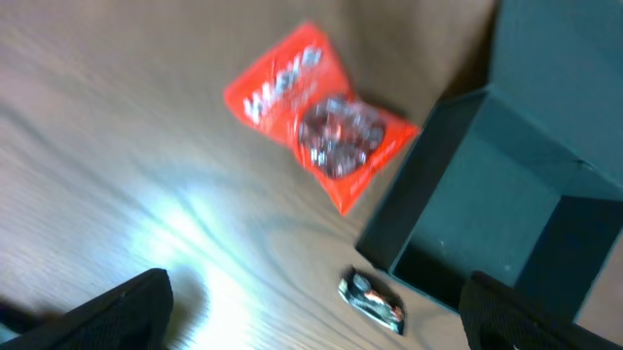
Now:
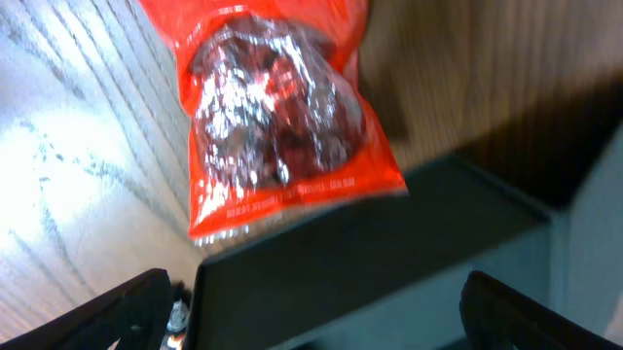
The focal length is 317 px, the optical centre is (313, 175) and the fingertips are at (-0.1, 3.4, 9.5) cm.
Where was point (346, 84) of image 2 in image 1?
[360, 105]
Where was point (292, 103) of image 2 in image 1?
[345, 128]
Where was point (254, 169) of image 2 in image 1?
[348, 165]
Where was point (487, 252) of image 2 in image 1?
[471, 123]
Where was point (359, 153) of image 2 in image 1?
[387, 128]
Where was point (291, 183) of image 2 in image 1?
[368, 160]
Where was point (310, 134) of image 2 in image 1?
[360, 135]
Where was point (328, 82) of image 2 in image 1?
[353, 109]
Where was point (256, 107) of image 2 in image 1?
[332, 140]
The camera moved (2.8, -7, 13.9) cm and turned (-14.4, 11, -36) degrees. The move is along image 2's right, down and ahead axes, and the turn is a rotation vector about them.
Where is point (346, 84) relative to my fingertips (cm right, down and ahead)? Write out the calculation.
In image 1: (360, 105)
Lens distortion: small
Without the rotation = (360, 105) rotated by (14.4, -11, 36) degrees = (363, 49)
Parallax in y = 49 - 84 = -35 px
Pixels from centre = 49 - 175 = -126 px
Depth = (focal length · move down - pixels from centre · move ahead) / parallax = (317 · (-7) - (-126) · 13.9) / (-35) = (-2219 - (-1751.4)) / (-35) = -467.6 / (-35) = 13.4 cm
Right of the camera = (x - centre x) · depth / focal length = (346 - 313) · 13.4 / 317 = 1.4 cm
Down from the camera = (y - centre y) · depth / focal length = (84 - 175) · 13.4 / 317 = -3.8 cm
From the fingertips = (right, down, depth) - fingertips = (1.4, -3.8, 13.4) - (-0.1, 3.4, 9.5) = (1.5, -7.2, 3.9) cm
Is that point where the fingertips would close? no
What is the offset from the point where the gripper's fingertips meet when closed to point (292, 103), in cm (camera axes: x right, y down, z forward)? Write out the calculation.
In image 1: (345, 128)
Lens distortion: small
Without the rotation = (345, 128) rotated by (14.4, -11, 36) degrees = (336, 59)
Parallax in x = 336 - 292 = 44 px
Pixels from centre = 336 - 313 = 23 px
Depth = (focal length · move right - pixels from centre · move ahead) / parallax = (317 · 2.8 - 23 · 13.9) / 44 = (887.6 - 319.7) / 44 = 567.9 / 44 = 12.9 cm
Right of the camera = (x - centre x) · depth / focal length = (292 - 313) · 12.9 / 317 = -0.9 cm
Down from the camera = (y - centre y) · depth / focal length = (103 - 175) · 12.9 / 317 = -2.9 cm
From the fingertips = (right, down, depth) - fingertips = (-0.9, -2.9, 12.9) - (-0.1, 3.4, 9.5) = (-0.8, -6.3, 3.4) cm
Is that point where the fingertips would close? no
